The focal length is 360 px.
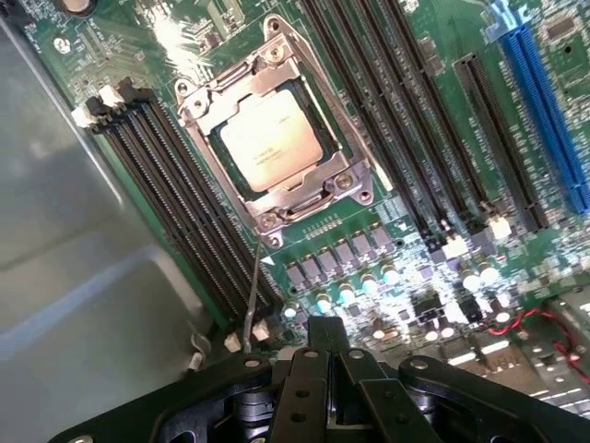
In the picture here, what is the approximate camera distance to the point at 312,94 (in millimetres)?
171

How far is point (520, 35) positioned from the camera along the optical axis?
0.15 metres

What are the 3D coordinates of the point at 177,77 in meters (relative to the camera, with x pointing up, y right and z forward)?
(0.076, -0.060, 0.186)

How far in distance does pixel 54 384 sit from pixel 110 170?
11.7 cm

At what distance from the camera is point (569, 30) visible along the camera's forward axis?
154 mm

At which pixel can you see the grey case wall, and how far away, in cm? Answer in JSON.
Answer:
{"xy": [75, 257], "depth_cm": 16.3}

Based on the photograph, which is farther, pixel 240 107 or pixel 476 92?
pixel 240 107

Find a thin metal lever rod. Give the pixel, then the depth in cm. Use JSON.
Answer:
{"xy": [252, 296], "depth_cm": 20.1}

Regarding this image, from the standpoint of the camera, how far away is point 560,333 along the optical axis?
0.18 m

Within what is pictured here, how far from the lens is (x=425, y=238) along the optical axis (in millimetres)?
180

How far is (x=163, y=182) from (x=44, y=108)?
0.229ft

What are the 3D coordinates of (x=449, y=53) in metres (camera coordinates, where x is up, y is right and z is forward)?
(0.079, 0.071, 0.164)

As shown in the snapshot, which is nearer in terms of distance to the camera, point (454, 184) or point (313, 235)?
point (454, 184)

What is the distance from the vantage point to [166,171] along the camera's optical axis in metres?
0.20

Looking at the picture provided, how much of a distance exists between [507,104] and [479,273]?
0.278ft

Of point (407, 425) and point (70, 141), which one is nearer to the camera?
point (407, 425)

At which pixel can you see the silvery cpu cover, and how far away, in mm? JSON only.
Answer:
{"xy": [300, 190], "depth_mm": 186}

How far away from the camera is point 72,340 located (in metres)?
0.15

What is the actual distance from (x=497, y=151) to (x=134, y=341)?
196 millimetres

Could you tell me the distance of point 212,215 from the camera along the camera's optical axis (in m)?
0.20
